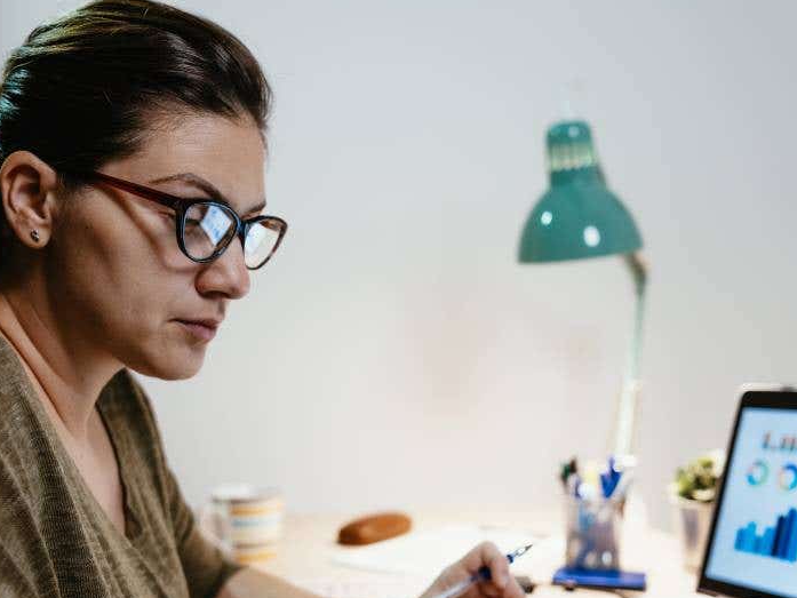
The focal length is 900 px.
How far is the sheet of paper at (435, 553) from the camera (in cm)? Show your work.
Edges: (348, 567), (534, 534)
Actual size ≈ 30.4 cm
Size in pixels = √((534 - 348)² + (567 - 534)²) = 189 px
Depth = focal length × actual size / size in pixels = 900 × 30.4 / 189 = 144.8 cm
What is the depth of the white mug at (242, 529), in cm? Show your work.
Edges: (246, 485), (246, 563)
Actual size ≈ 12.5 cm
Size in pixels = 563 - 485 = 78 px
Depth = focal length × actual size / size in pixels = 900 × 12.5 / 78 = 144.2 cm
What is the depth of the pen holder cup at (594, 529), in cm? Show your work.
Edges: (594, 497), (594, 571)
Actual size ≈ 10.1 cm
Size in pixels = 571 - 497 = 74 px
Depth = focal length × actual size / size in pixels = 900 × 10.1 / 74 = 122.8 cm
